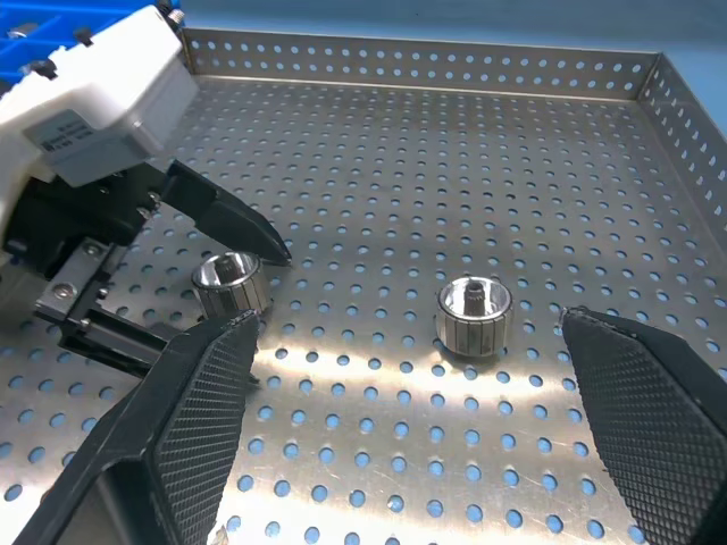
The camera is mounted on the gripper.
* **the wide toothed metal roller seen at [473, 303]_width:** 3.6 cm.
